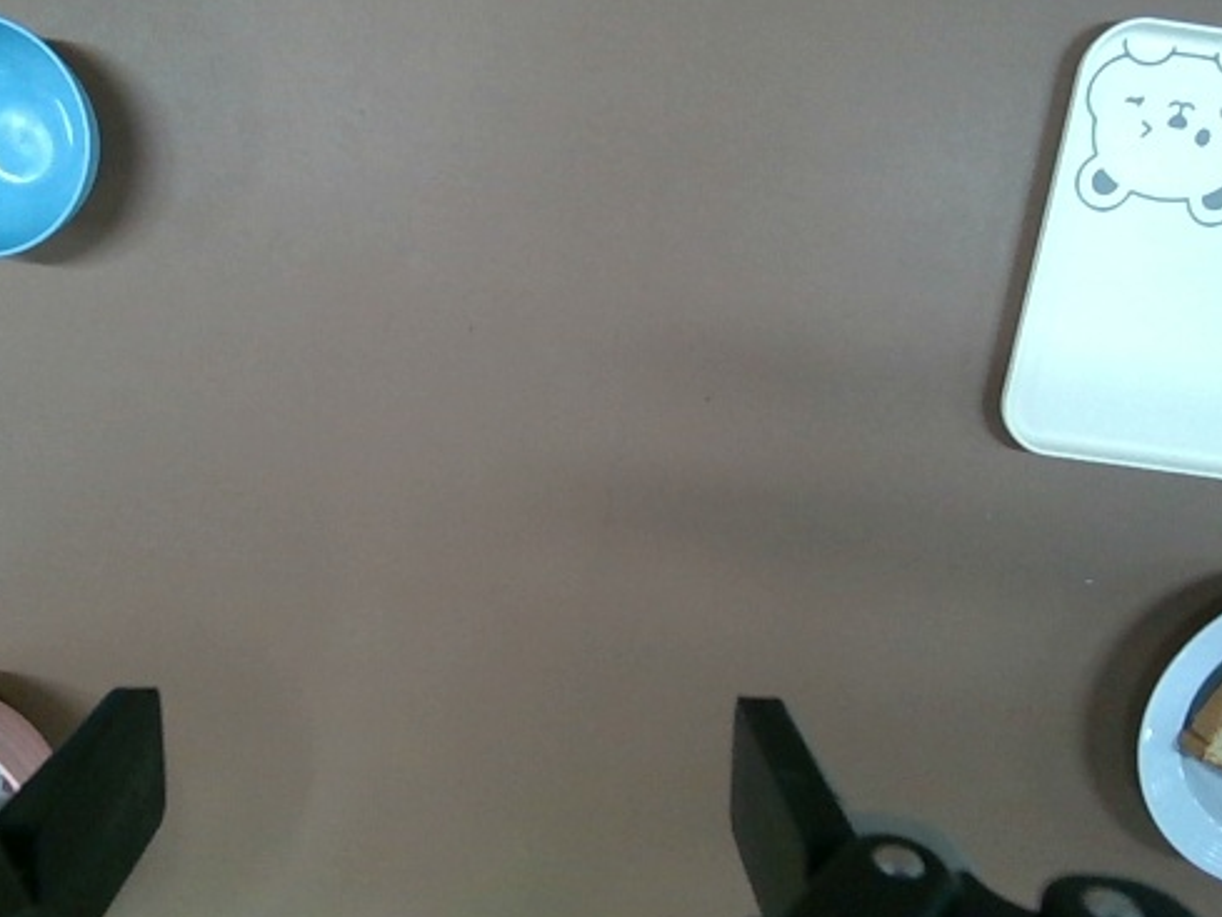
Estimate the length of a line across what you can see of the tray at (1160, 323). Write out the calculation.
True size ~ 27.0 cm
Edges: (1148, 468), (1205, 27)
Apparent size = sqrt((1205 - 1148)**2 + (468 - 27)**2) = 445 px
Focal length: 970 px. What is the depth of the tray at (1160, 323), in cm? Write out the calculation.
Distance = focal length * true size / apparent size = 970 * 27.0 / 445 = 58.9 cm
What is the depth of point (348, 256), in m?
0.60
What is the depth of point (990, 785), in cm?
66.1
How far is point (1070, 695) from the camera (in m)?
0.65
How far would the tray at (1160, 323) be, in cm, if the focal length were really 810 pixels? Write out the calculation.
Distance = focal length * true size / apparent size = 810 * 27.0 / 445 = 49.1 cm
